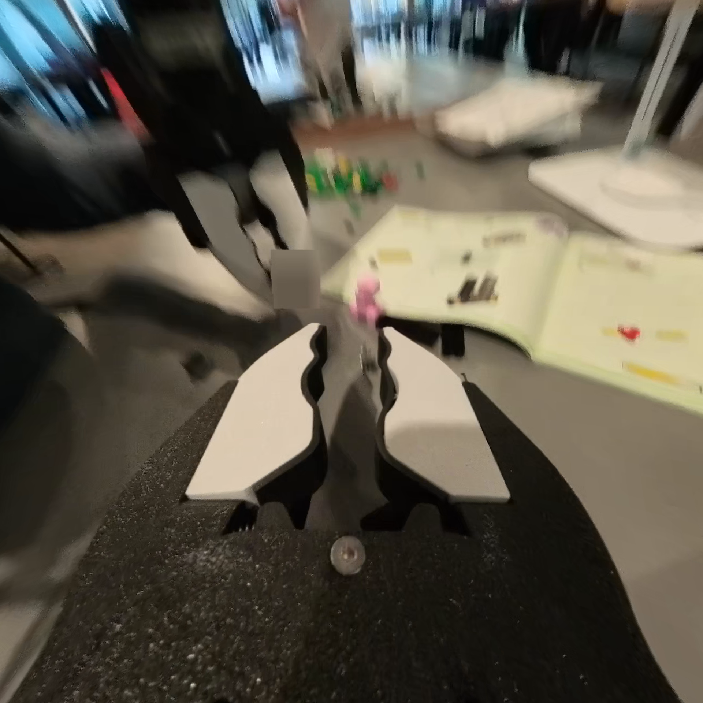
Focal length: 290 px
- Where along the depth axis is the spot at pixel (55, 11), counting from the camera (cm)?
- roughly 335.7 cm
- Where along the depth axis is the spot at pixel (530, 283), counting from the camera (cm)?
- roughly 23.4 cm
- Where along the depth axis is the spot at pixel (257, 119), counting from the camera (cm)?
- roughly 18.9 cm
- Where along the depth axis is the spot at pixel (268, 12), counting from the camera (cm)?
- roughly 301.9 cm
- Where along the depth axis is the spot at pixel (312, 111), counting from the camera (cm)?
- roughly 58.4 cm
- Where along the depth axis is the spot at pixel (441, 78), counting from the camera (cm)?
- roughly 76.7 cm
- camera to the spot at pixel (536, 31) distance pls
(Unit: cm)
- roughly 243.3 cm
